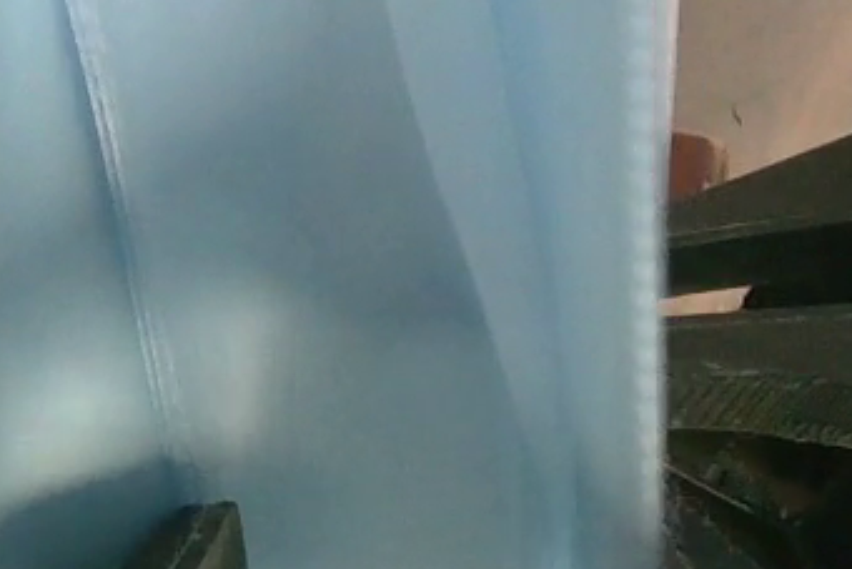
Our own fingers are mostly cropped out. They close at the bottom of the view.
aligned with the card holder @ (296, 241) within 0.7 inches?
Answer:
no
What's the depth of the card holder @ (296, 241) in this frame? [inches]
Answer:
3.6 inches
